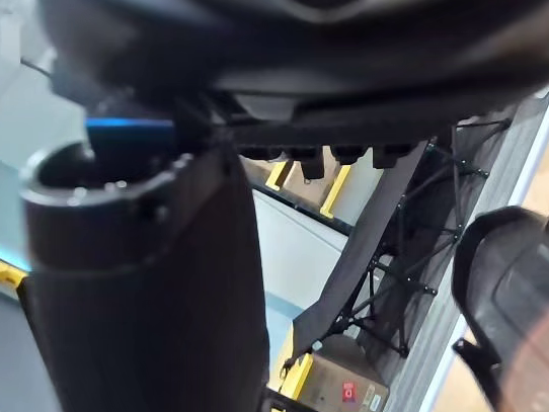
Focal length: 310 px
What's the length of the vector from the spot at 228,353 to the spot at 382,389, in inches?
~67 in
Can you estimate how far the spot at 512,384 is from the spot at 79,221, in inches?
I'd say 10 in.
How far into the scene is the spot at 308,56, counting from the camera, in inches?
It's about 2 in away.
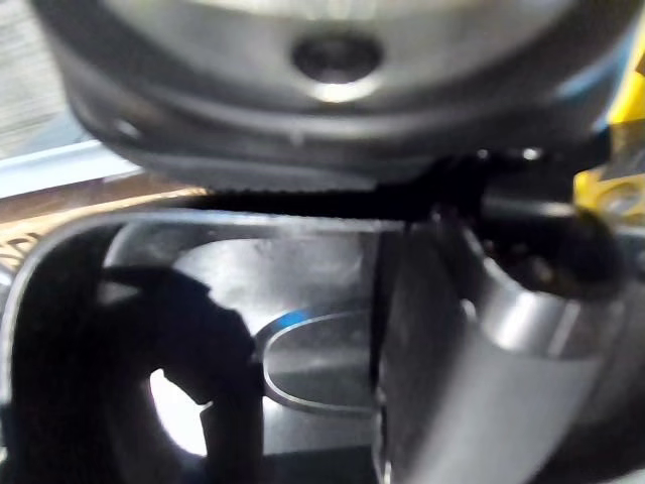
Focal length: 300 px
What's the length of the vector from the spot at 244,74 to the spot at 361,313, in inches?
~5 in
Can you estimate how far the spot at 149,349 is from the spot at 231,49, in inches?
I'd say 5 in.
How far into the scene is the spot at 158,218, counting from the camera, in inches?
It's about 3 in away.
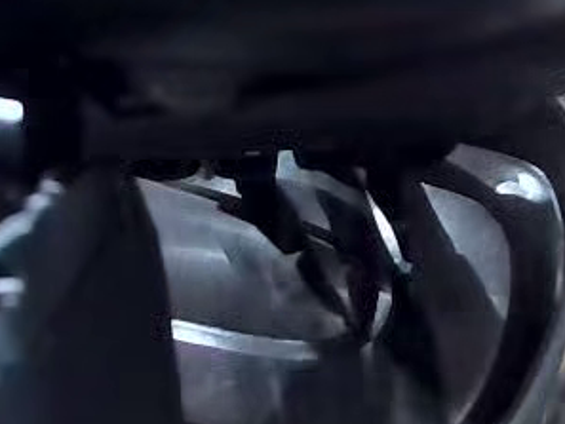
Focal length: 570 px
What's the length of the vector from the spot at 160,299 to the spot at 99,50, in inches?
~1 in
Can you estimate how far the spot at 280,52 is from the spot at 512,82, in inches?
I'd say 1 in.
How far into the scene is the spot at 99,50, counting from the camera, in inches?
It's about 2 in away.
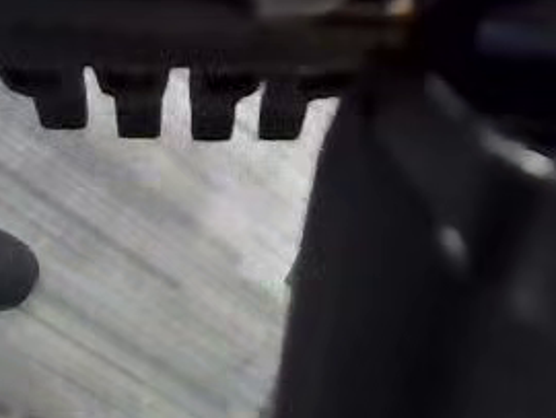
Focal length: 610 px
What's the length of the vector from the spot at 221,256 to the spot at 336,217, in inches?
~25 in
Can you estimate how far the spot at 211,198 is from the spot at 110,309, in inches?
I'd say 7 in.
How far into the scene is the spot at 110,309, counting from the camera, in inches?
It's about 25 in away.
